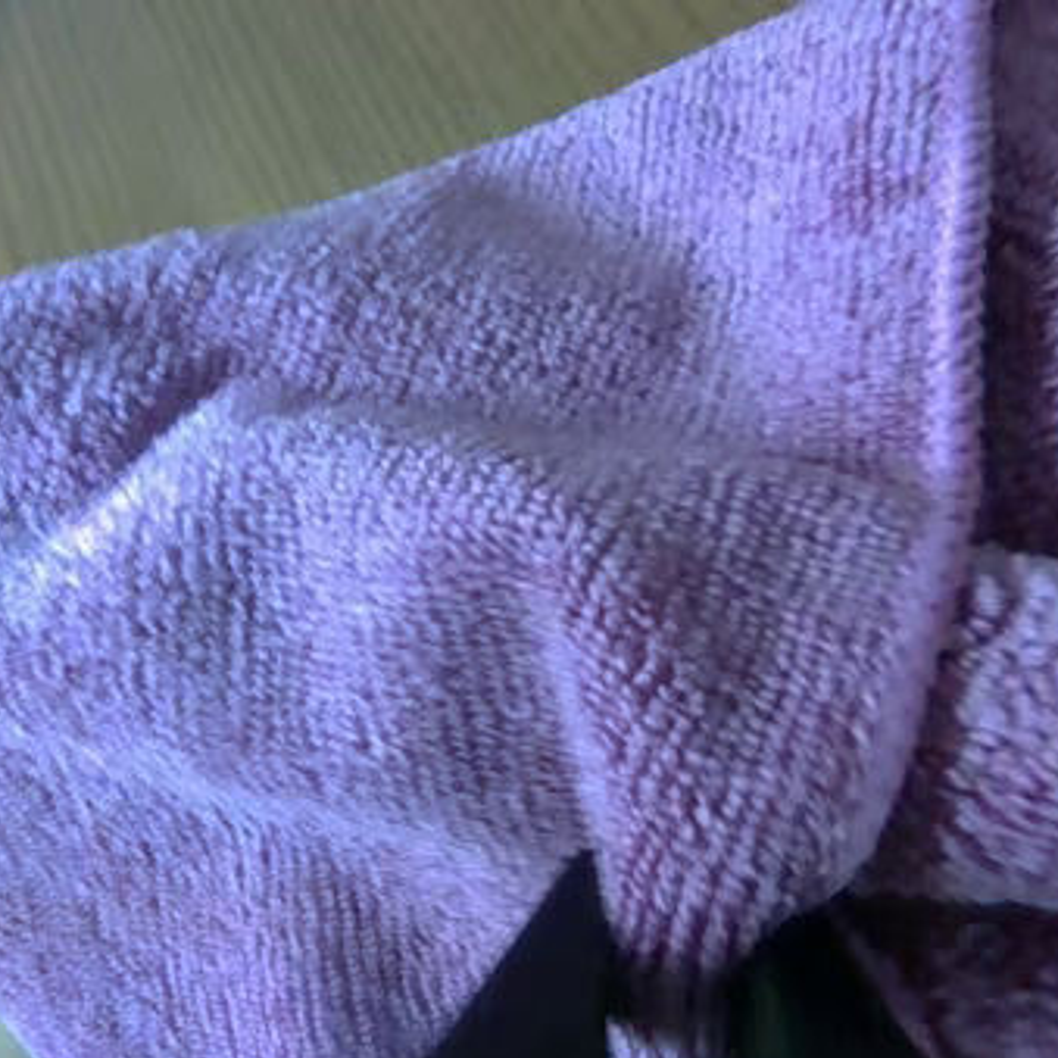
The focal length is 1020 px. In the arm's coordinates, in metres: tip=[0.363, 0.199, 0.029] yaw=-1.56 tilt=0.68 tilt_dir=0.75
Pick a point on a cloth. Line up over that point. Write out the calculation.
Cloth: at (713, 619)
Going straight down, the gripper lands at: (820, 844)
Error right in the picture ≈ 0.007 m, after correcting for the viewing angle (in raw pixels, the point is left of the landing spot)
Error up in the picture ≈ 0.029 m
Picture right, in the arm's axes = (cos(yaw), sin(yaw)) = (cos(-1.56), sin(-1.56)) = (0.011, -1.000)
Picture up, in the arm's axes = (-sin(yaw), cos(yaw)) = (1.000, 0.011)
Move = error right × picture right + error up × picture up = 0.007 × (0.011, -1.000) + 0.029 × (1.000, 0.011) = (0.029, -0.007) m
New position = tip + move = (0.363, 0.199) + (0.029, -0.007) = (0.392, 0.192) m
Length of the move = √(0.029² + (-0.007)²) = 0.030 m
Already lined up (within 0.02 m)? 0.030 ≥ 0.02, so no
